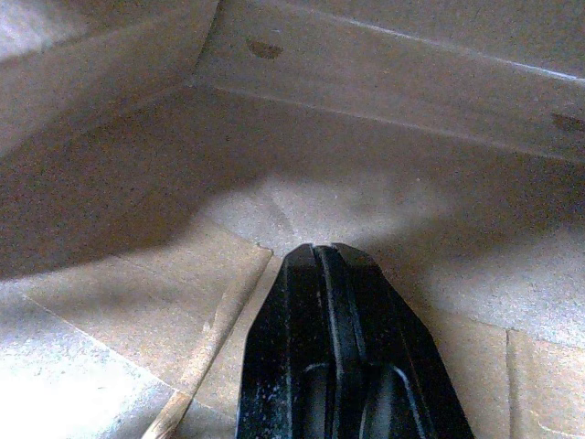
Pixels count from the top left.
Input: Report the depth value at pixel (462, 323). In cm, please.
Output: 9.7 cm
Input: Which is closer: pixel (441, 206), pixel (157, 286)?
Output: Pixel (157, 286)
Input: Is pixel (403, 194) nearer the camera than pixel (127, 311) is?
Output: No
Input: Work out how far pixel (226, 163) is from the camera's viewpoint. In cm, please.
Output: 12.4 cm
Input: How much distance separates the camera from pixel (261, 177), in cm?
Output: 12.5 cm
Input: I want to know how far pixel (441, 206) is from pixel (127, 311). In cm, please.
Output: 10.3 cm
